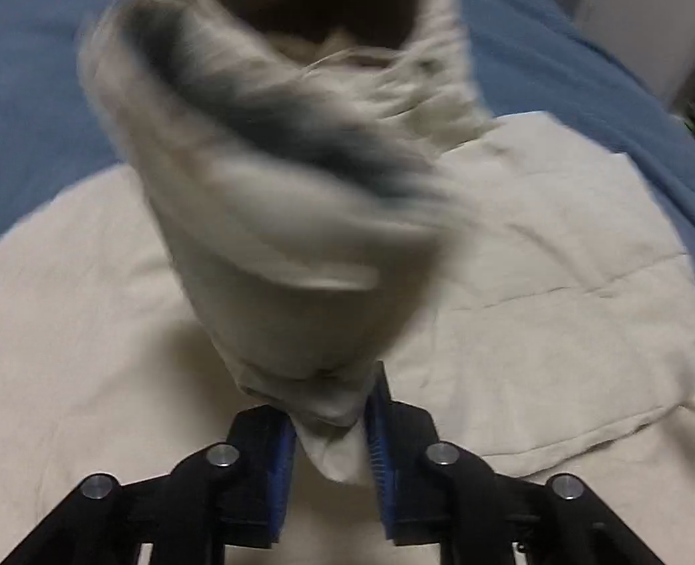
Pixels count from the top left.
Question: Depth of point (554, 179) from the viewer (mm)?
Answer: Roughly 314 millimetres.

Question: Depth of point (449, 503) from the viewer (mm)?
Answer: Roughly 67 millimetres.

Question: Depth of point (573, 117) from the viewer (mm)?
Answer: Roughly 391 millimetres.

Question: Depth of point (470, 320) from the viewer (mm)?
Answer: Roughly 247 millimetres.

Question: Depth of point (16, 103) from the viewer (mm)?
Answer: Roughly 280 millimetres.

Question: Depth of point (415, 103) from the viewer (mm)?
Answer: Roughly 265 millimetres.

